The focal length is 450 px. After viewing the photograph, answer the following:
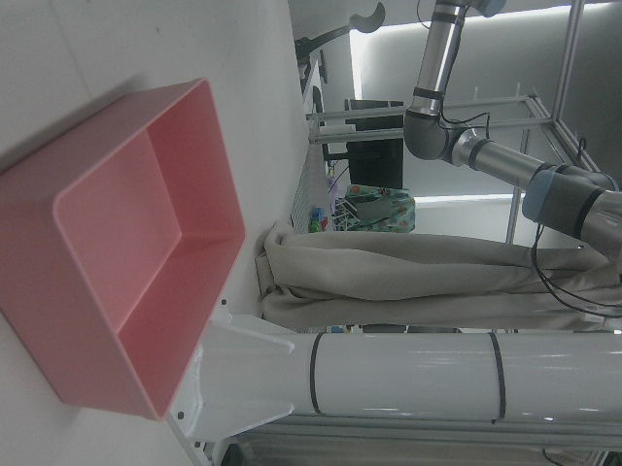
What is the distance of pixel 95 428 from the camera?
47.4 cm

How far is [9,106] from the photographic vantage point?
381 mm

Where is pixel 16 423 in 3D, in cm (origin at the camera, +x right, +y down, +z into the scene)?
(-25.0, 16.3, 37.4)

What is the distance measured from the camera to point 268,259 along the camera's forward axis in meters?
1.040

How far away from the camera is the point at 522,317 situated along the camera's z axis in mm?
1003

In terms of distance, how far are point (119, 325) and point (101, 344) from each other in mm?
174

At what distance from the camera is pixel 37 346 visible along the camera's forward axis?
0.381 m

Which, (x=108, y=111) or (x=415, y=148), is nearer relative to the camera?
(x=108, y=111)

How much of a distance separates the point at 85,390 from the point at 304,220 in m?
1.269

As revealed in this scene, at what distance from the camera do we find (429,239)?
3.539ft

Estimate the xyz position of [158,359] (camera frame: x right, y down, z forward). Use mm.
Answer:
(-164, 137, 478)

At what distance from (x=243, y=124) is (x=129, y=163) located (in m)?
0.469

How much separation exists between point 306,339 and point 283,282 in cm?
35.6

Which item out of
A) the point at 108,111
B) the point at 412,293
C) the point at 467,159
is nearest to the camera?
the point at 108,111

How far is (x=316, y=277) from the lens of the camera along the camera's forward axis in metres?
1.004

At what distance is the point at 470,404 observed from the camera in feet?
2.024

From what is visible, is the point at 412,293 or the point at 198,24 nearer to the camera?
the point at 198,24

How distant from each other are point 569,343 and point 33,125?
690mm

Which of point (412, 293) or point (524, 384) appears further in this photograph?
point (412, 293)

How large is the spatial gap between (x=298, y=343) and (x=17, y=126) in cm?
46.6

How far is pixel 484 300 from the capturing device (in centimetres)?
101.5

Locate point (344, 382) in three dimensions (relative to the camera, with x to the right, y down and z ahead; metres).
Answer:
(0.045, 0.220, 0.646)

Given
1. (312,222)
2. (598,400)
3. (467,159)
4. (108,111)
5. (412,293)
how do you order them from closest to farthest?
(108,111), (598,400), (412,293), (467,159), (312,222)
